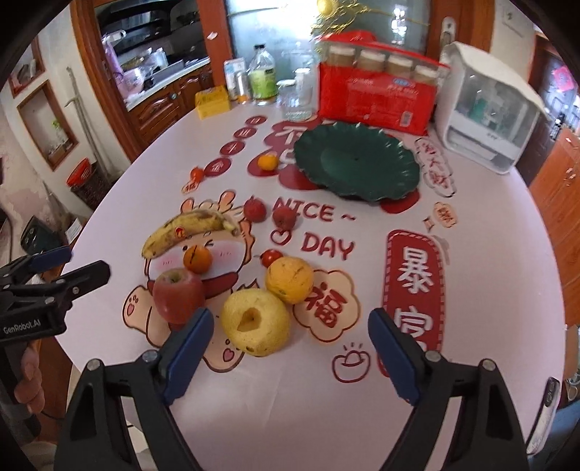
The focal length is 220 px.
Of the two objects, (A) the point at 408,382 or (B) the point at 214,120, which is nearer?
(A) the point at 408,382

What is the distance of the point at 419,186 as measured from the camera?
1.152 ft

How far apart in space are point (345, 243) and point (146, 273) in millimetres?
300

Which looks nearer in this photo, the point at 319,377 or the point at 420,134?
the point at 319,377

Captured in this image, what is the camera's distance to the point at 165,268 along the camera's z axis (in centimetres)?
29.2

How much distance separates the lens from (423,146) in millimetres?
422

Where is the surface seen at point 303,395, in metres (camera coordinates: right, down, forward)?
(0.014, 0.159, 0.203)

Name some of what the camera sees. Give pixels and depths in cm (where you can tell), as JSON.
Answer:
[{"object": "small smooth tangerine", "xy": [197, 258], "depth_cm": 25.7}, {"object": "bumpy yellow apple", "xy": [256, 323], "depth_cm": 19.9}, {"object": "tiny cherry tomato", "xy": [270, 257]}, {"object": "white plastic appliance", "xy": [489, 109]}, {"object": "white printed tablecloth", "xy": [483, 314]}, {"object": "dimpled yellow citrus", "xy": [289, 279], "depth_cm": 22.1}]

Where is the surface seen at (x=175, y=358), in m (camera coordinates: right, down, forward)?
(-0.045, 0.043, 0.071)

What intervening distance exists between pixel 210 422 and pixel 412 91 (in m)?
0.683

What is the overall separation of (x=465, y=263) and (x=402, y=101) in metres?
0.377

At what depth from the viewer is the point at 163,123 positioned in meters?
1.175

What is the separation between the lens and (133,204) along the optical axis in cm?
37.5

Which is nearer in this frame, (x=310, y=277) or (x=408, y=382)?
(x=408, y=382)

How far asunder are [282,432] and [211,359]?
0.388 ft

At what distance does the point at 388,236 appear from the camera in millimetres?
300

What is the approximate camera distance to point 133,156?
100.5 cm

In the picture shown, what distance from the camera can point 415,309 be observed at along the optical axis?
243 mm
